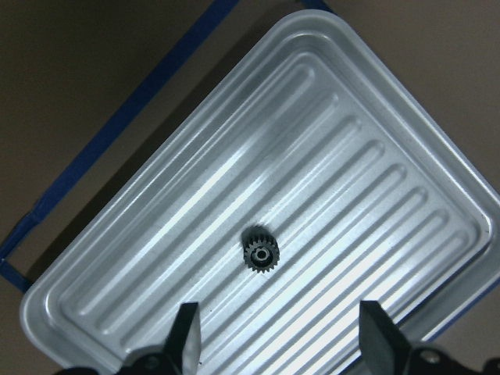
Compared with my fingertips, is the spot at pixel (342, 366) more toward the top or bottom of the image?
bottom
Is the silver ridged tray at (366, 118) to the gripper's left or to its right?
right
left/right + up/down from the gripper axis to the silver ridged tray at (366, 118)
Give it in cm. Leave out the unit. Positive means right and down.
5.5, -9.2
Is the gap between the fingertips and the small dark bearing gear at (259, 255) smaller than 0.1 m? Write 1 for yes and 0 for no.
1
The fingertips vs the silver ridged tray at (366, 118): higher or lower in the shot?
lower
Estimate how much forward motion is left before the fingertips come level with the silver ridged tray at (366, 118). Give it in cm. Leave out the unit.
6.3
